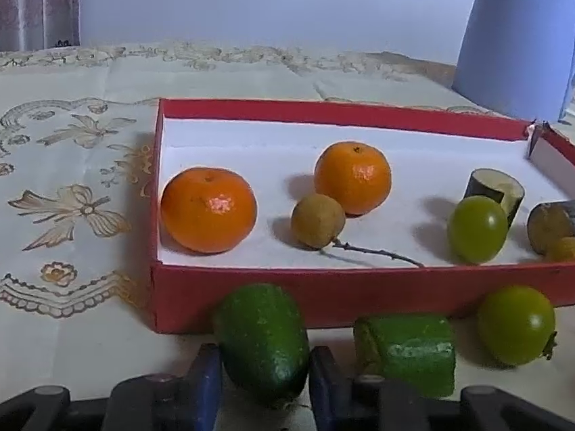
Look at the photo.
Turned upside down by a half turn, would the image show the shallow red cardboard tray located at [189, 285] in its left half? No
To crop the round green fruit located at [479, 221] out of this picture while leaving the small tan longan-like fruit located at [317, 218] in, which edge, right or left, should the crop come from? Right
In this photo, which way should my eyes move to go from the round green fruit located at [479, 221] to the small tan longan-like fruit located at [317, 218], left or right? Left
